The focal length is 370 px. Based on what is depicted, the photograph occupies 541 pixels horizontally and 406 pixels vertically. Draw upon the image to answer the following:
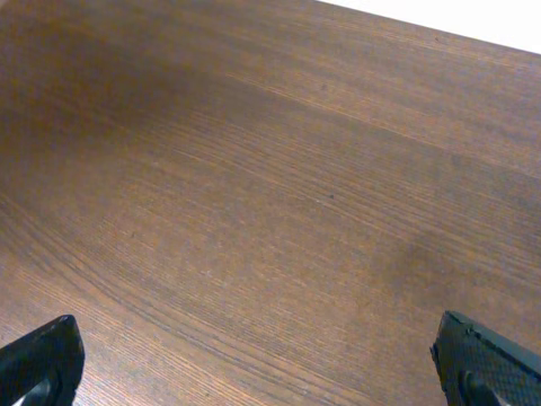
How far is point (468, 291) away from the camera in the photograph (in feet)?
1.034

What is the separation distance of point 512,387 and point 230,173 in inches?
13.00

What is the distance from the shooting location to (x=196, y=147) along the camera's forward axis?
0.396 metres

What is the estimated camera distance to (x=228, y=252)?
34.9cm

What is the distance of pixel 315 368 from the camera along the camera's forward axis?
0.998 ft

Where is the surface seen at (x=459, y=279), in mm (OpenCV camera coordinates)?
(164, 66, 320)

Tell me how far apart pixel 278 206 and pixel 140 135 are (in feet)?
0.593

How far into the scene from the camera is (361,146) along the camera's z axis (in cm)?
37.8

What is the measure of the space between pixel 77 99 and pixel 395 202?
386 mm

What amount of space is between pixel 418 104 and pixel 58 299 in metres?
0.415

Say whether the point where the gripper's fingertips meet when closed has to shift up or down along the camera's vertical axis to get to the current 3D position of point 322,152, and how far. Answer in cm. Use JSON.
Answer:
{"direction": "up", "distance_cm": 8.6}

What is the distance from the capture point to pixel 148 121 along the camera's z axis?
16.37 inches

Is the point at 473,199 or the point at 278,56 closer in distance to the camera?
the point at 473,199

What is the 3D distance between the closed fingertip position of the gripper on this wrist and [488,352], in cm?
5.2

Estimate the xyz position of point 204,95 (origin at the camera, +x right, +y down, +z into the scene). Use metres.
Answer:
(-0.077, -0.125, 0.422)

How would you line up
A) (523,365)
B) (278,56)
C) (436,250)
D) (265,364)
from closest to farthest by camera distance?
(523,365) → (265,364) → (436,250) → (278,56)

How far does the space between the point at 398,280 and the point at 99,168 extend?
1.074 feet

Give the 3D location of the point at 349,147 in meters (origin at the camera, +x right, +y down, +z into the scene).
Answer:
(0.081, -0.057, 0.378)

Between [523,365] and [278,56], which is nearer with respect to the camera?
[523,365]

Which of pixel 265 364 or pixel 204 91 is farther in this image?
pixel 204 91

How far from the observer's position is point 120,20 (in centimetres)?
48.3

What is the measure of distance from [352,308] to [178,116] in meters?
0.275

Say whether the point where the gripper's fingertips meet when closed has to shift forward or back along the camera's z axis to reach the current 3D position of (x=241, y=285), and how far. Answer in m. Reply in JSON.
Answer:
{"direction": "forward", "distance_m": 0.240}

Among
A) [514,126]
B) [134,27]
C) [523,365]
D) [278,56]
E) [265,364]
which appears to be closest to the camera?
[523,365]

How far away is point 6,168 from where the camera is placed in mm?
410

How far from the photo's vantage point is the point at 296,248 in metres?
0.343

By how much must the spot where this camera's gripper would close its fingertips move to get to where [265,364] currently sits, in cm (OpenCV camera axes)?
(-0.1, 10.3, 21.3)
